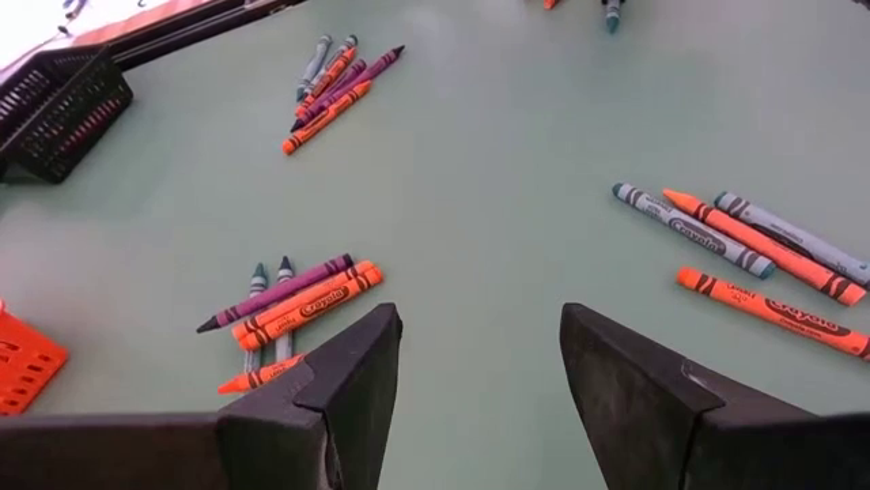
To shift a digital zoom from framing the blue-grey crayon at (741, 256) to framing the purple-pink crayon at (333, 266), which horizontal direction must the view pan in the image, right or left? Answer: left
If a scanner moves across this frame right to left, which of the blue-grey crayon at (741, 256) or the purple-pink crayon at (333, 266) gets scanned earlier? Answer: the blue-grey crayon
